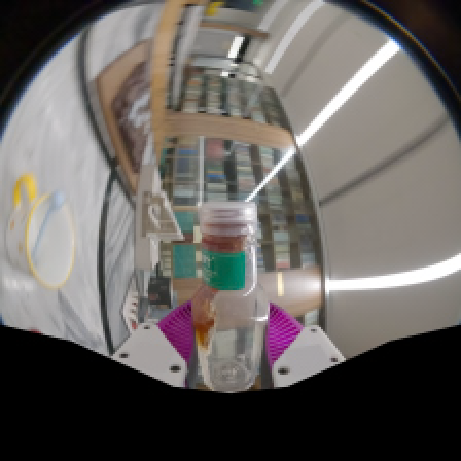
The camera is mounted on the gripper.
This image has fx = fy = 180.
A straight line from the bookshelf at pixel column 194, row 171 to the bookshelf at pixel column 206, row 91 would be 242.7 cm long.
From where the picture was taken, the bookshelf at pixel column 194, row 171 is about 262.6 cm away.
